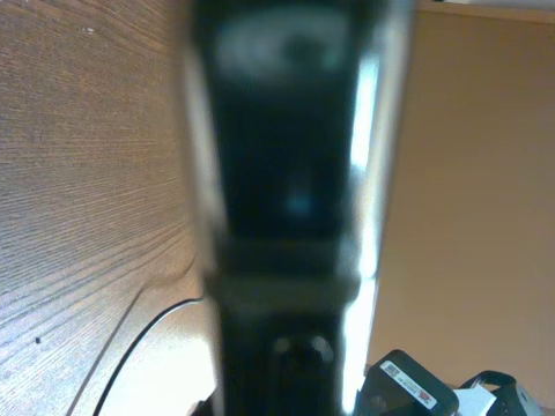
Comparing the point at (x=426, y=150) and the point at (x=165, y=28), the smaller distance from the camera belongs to the point at (x=165, y=28).
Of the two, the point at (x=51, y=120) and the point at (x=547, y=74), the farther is the point at (x=547, y=74).
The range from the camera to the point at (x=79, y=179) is 22.9 centimeters.
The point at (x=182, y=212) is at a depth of 39.3 centimeters.
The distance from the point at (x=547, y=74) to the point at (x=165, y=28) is 78.2 centimeters.
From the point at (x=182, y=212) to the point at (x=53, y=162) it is 18.9 centimeters.
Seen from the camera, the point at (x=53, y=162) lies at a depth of 20.8 centimeters.
